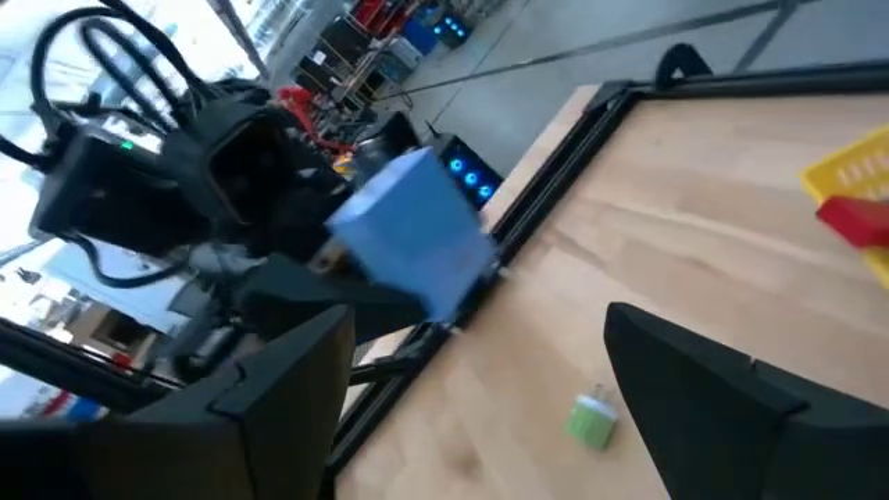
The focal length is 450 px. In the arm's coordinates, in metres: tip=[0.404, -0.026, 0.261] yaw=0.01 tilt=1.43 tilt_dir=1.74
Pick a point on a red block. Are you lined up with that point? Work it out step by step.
Red block: at (856, 217)
Going straight down, the gripper lands: below the image
Error right in the image ≈ 0.113 m
Error up in the image ≈ 0.141 m
Image right, in the arm's axes = (cos(yaw), sin(yaw)) = (cos(0.01), sin(0.01)) = (1.000, 0.010)
Image up, in the arm's axes = (-sin(yaw), cos(yaw)) = (-0.010, 1.000)
Move = error right × image right + error up × image up = 0.113 × (1.000, 0.010) + 0.141 × (-0.010, 1.000) = (0.112, 0.142) m
Goal = tip + move = (0.404, -0.026) + (0.112, 0.142) = (0.516, 0.116) m
Distance to move = √(0.112² + 0.142²) = 0.181 m
Lined up (within 0.02 m)? 0.181 ≥ 0.02, so no
